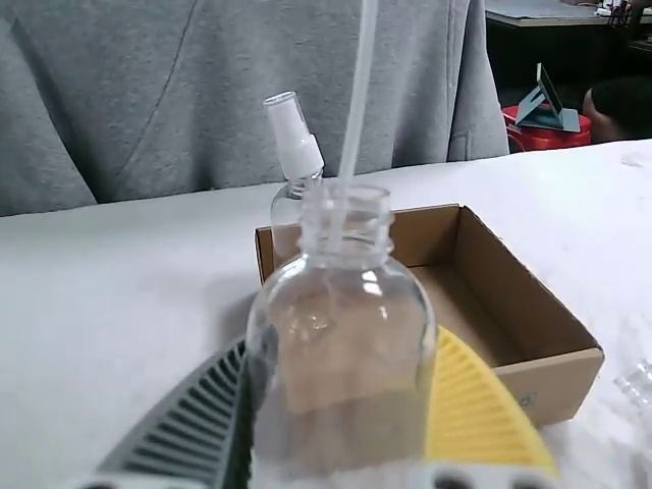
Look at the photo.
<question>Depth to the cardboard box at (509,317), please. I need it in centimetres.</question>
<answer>30.1 cm</answer>
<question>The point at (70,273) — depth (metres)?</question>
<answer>0.376 m</answer>
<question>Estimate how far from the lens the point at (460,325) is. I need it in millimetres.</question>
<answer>315 mm</answer>
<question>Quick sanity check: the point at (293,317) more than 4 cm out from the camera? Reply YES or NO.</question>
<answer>YES</answer>
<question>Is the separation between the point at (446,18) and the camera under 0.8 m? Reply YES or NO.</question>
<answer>YES</answer>
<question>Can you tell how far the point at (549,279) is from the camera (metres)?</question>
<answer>0.351 m</answer>
